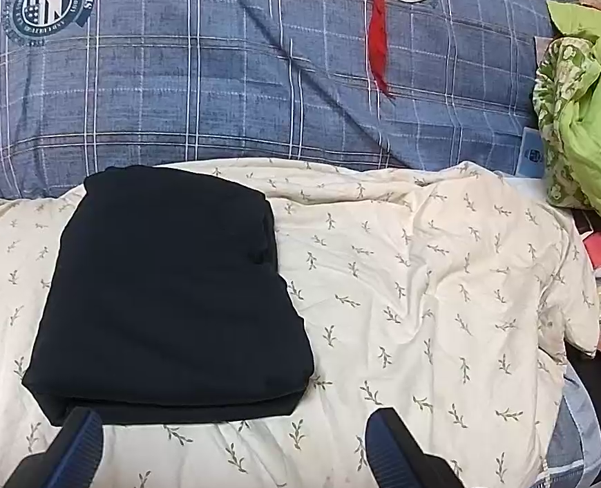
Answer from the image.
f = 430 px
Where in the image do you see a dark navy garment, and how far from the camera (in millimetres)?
<169, 296>, 344 mm
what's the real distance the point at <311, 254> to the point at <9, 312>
Approximately 338 mm.
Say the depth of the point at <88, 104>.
The depth is 576 mm.
